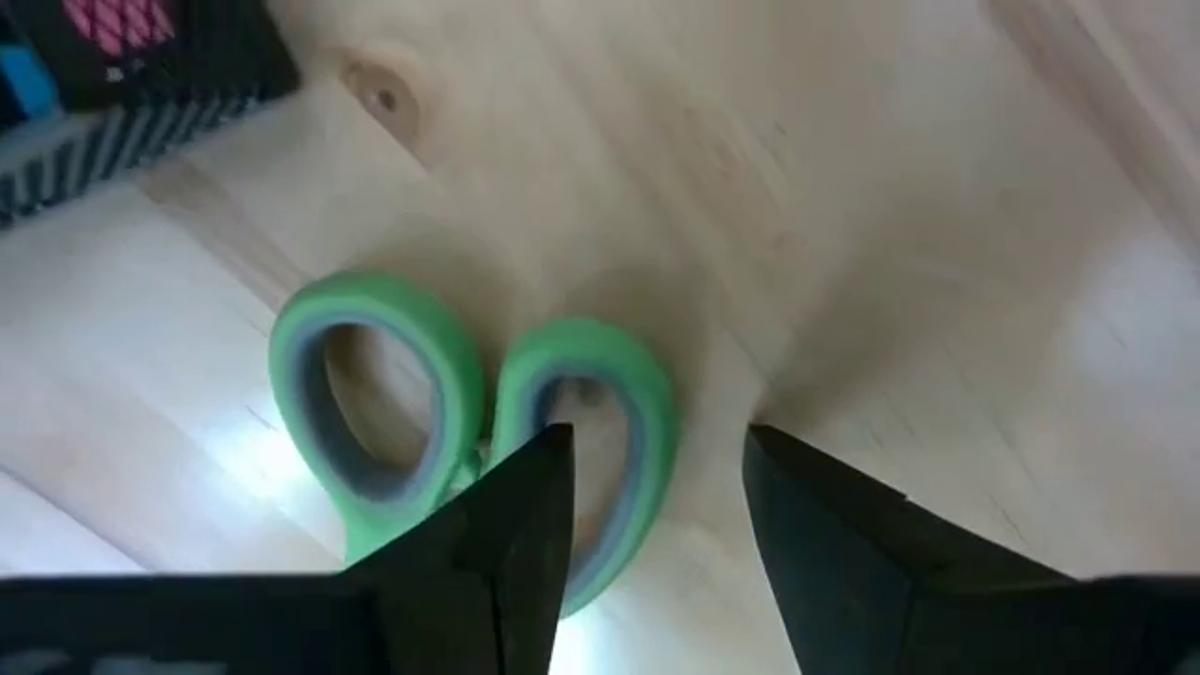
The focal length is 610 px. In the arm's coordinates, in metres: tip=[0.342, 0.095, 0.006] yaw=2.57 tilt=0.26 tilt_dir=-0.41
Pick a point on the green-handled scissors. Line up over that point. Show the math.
Green-handled scissors: at (385, 497)
Where the gripper would land: (661, 447)
Gap right in the image ≈ -0.048 m
Gap up in the image ≈ -0.009 m
Image right, in the arm's axes = (cos(yaw), sin(yaw)) = (cos(2.57), sin(2.57)) = (-0.841, 0.541)
Image up, in the arm's axes = (-sin(yaw), cos(yaw)) = (-0.541, -0.841)
Move = gap right × image right + gap up × image up = -0.048 × (-0.841, 0.541) + (-0.009) × (-0.541, -0.841) = (0.045, -0.018) m
Target = tip + move = (0.342, 0.095) + (0.045, -0.018) = (0.387, 0.077) m
Length of the move = √(0.045² + (-0.018)²) = 0.048 m
Already lined up (within 0.02 m)? 0.048 ≥ 0.02, so no
